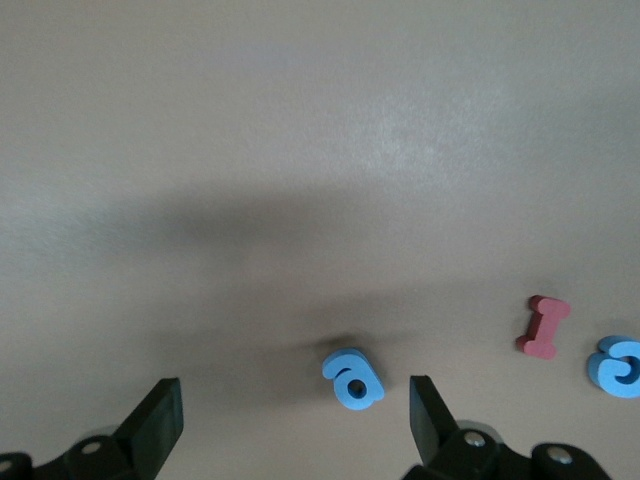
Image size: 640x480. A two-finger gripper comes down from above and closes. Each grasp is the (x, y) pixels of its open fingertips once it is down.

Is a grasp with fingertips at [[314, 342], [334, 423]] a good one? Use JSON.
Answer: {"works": false, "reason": "slips"}

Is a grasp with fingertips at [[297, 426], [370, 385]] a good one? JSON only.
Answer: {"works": false, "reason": "finger_hits_object"}

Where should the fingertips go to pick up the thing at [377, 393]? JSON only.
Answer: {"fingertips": [[315, 396], [390, 356]]}

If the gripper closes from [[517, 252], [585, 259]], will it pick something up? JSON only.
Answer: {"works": false, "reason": "misses"}

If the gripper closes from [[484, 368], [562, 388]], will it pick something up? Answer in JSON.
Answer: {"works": false, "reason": "misses"}

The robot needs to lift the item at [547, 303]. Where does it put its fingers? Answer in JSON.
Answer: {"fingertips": [[525, 372], [549, 274]]}

